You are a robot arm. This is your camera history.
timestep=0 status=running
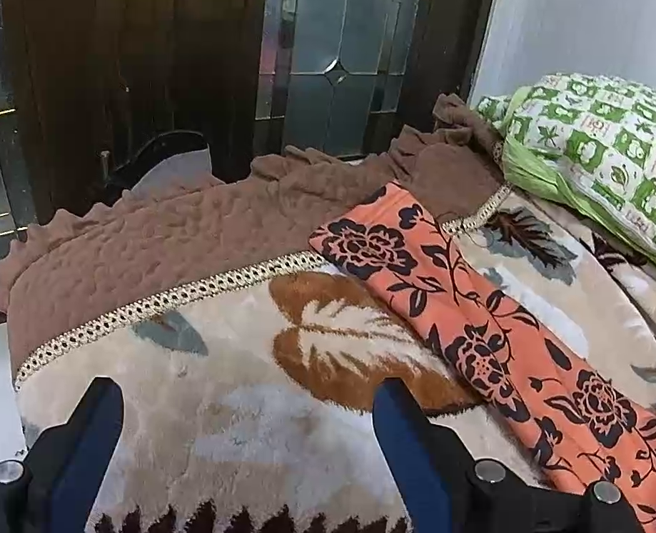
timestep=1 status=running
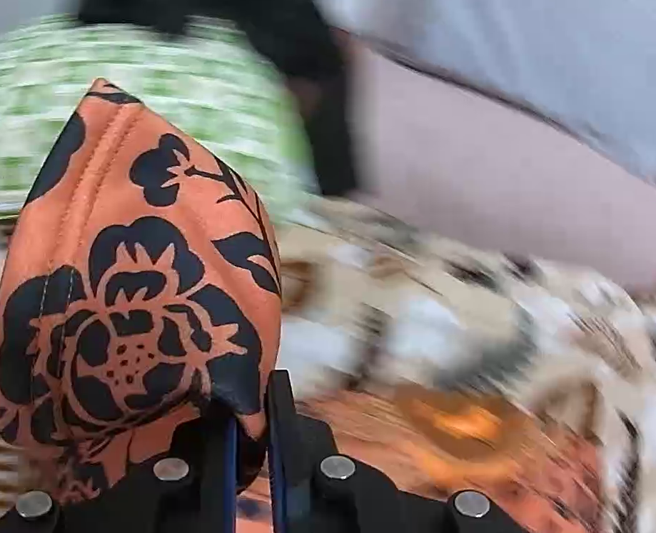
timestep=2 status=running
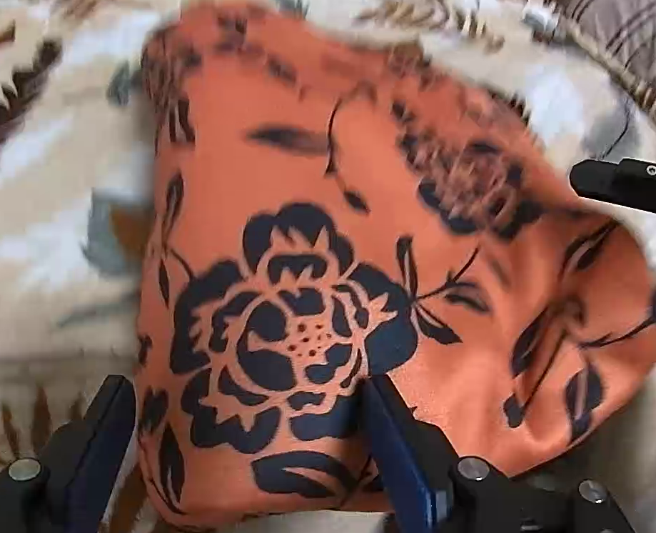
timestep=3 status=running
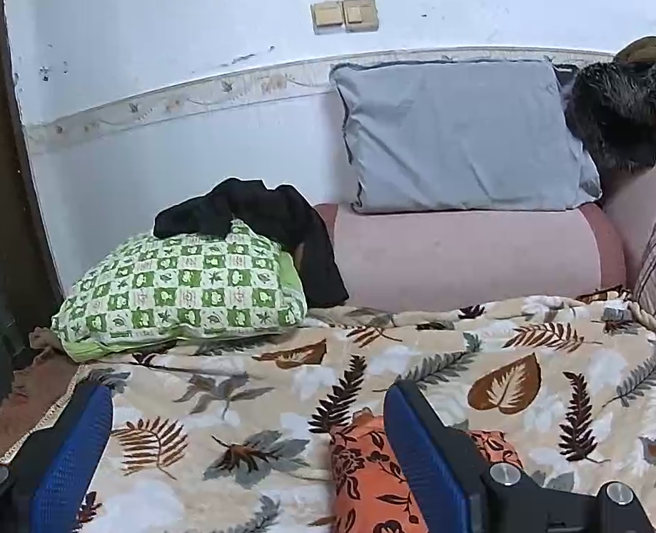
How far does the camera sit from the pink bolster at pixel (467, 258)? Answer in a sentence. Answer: The depth of the pink bolster at pixel (467, 258) is 92.9 cm.
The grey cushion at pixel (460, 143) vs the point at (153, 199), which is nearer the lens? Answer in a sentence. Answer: Depth-wise, of the grey cushion at pixel (460, 143) and the point at (153, 199), the nearer is the grey cushion at pixel (460, 143).
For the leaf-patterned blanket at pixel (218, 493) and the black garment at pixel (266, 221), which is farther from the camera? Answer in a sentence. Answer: Between the leaf-patterned blanket at pixel (218, 493) and the black garment at pixel (266, 221), the greater distance from the camera belongs to the black garment.
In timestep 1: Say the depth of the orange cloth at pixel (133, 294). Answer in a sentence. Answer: From where the picture was taken, the orange cloth at pixel (133, 294) is about 9.1 cm away.
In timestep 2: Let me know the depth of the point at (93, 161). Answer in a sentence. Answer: The distance from the camera to the point at (93, 161) comes out to 24.3 cm.
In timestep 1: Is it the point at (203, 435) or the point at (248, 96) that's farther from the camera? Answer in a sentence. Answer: For the point at (203, 435) versus the point at (248, 96), the deeper object is the point at (248, 96).
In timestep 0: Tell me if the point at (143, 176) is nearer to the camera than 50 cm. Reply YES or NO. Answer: NO.
